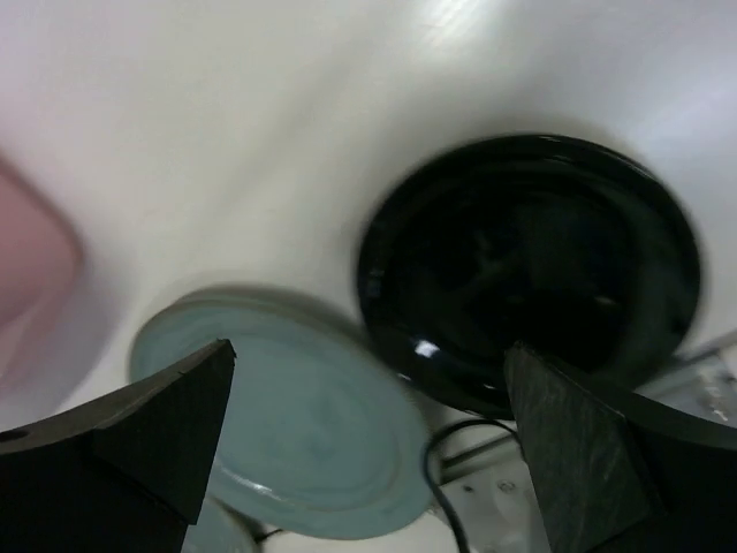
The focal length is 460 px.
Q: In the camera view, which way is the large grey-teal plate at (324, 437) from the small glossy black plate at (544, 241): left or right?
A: left
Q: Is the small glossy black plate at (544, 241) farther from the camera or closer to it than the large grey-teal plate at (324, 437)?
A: closer
